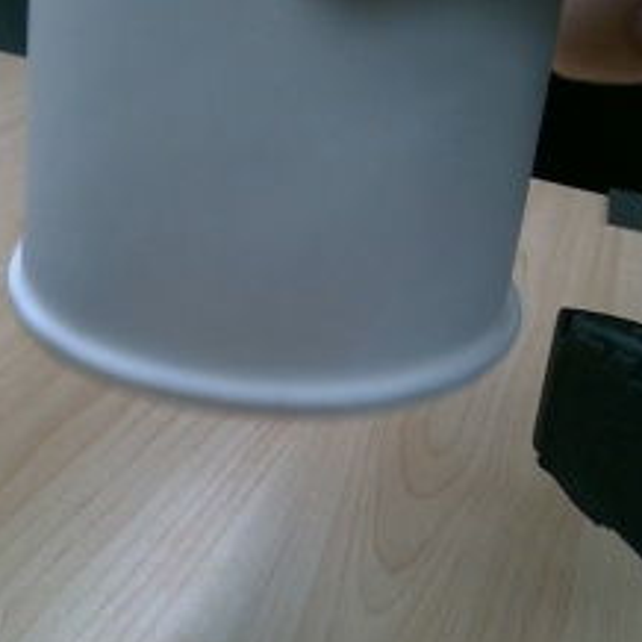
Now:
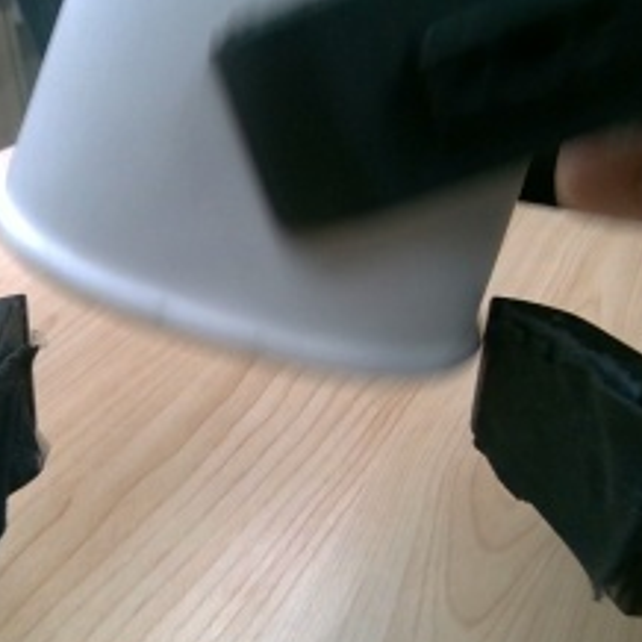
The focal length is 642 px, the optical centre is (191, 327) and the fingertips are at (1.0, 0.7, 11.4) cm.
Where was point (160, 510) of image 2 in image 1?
[85, 454]
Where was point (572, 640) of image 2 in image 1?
[492, 583]
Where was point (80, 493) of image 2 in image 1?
out of view
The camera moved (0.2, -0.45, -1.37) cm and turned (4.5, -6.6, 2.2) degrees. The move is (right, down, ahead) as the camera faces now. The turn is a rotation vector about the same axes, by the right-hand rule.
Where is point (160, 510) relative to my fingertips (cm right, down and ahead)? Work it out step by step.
Match in image 1: (85, 454)
Lens distortion: small
Corrected for the turn = (85, 454) rotated by (-4.5, 6.6, -2.2) degrees = (165, 508)
Disparity in x = 165 - 160 = 5 px, too small to triangulate
Estimated depth ~ 22.4 cm
Right of the camera = (x - centre x) * depth / focal length = (160 - 191) * 22.4 / 642 = -1.1 cm
Down from the camera = (y - centre y) * depth / focal length = (510 - 327) * 22.4 / 642 = 6.4 cm
Offset = (right, down, depth) - fingertips = (-1.1, 6.4, 22.4) - (1.0, 0.7, 11.4) = (-2.1, 5.7, 11.0) cm
Between the fingers? no
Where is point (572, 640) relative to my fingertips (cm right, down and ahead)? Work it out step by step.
Match in image 1: (492, 583)
Lens distortion: small
Corrected for the turn = (492, 583) rotated by (-4.5, 6.6, -2.2) degrees = (613, 648)
Disparity in x = 613 - 572 = 41 px
Pixels from centre = 613 - 191 = 422 px
Depth = (focal length * move right - pixels from centre * move ahead) / disparity = (642 * 0.2 - 422 * (-1.37)) / 41 = (128.4 - (-578.14)) / 41 = 706.54 / 41 = 17.2 cm
Right of the camera ~ 10.4 cm
Down from the camera ~ 8.5 cm
Offset = (right, down, depth) - fingertips = (10.4, 8.5, 17.2) - (1.0, 0.7, 11.4) = (9.4, 7.8, 5.8) cm
Between the fingers? no
